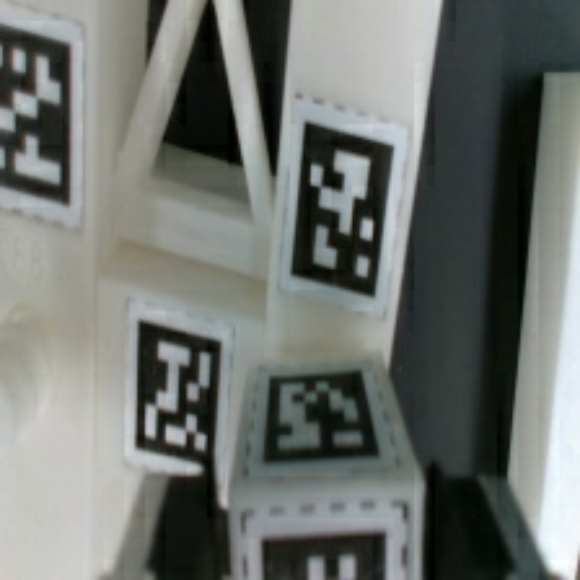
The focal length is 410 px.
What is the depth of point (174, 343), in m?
0.10
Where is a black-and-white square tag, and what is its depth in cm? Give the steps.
Position in the image: (345, 185)
Opposite edges: (287, 199), (395, 214)
Apparent size = sqrt((395 - 287)**2 + (214 - 199)**2) = 109 px
Real size ~ 2.4 cm
Depth = focal length * real size / apparent size = 410 * 2.4 / 109 = 9.0 cm
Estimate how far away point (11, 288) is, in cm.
9.6
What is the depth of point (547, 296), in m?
0.18
